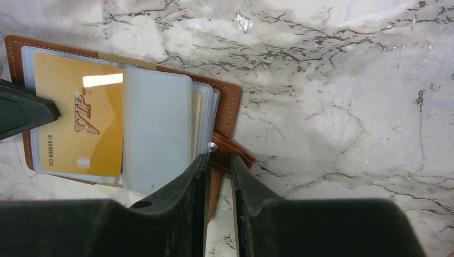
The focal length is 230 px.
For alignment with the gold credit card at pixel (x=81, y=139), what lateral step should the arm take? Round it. 0.10 m left.
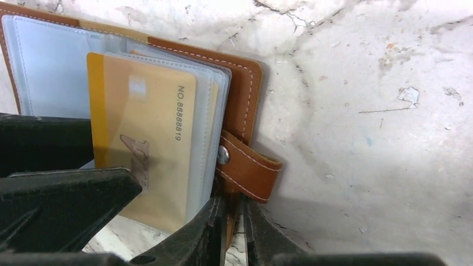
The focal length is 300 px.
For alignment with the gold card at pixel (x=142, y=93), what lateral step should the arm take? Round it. 0.04 m left.
